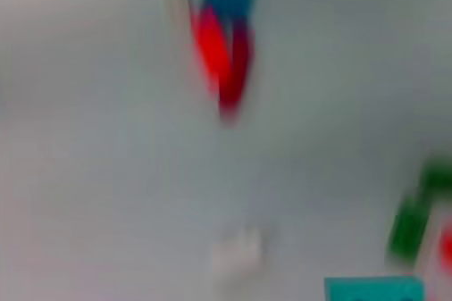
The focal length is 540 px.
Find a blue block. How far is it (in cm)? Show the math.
Pixel: (367, 288)
Edge pixels: (325, 288), (423, 288)
Span in pixels = 423 − 325 = 98 px
Actual span ≈ 5.8 cm
Depth = focal length × actual span ÷ span in pixels = 540 × 5.8 ÷ 98 = 32.0 cm
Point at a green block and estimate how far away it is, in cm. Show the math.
Pixel: (408, 229)
Edge pixels: (399, 258), (418, 199)
Span in pixels = √((418 − 399)² + (258 − 199)²) = 62 px
Actual span ≈ 3.8 cm
Depth = focal length × actual span ÷ span in pixels = 540 × 3.8 ÷ 62 = 33.1 cm
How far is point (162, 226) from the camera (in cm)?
34.0
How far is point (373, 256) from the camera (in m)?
0.332
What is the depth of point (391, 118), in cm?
36.3
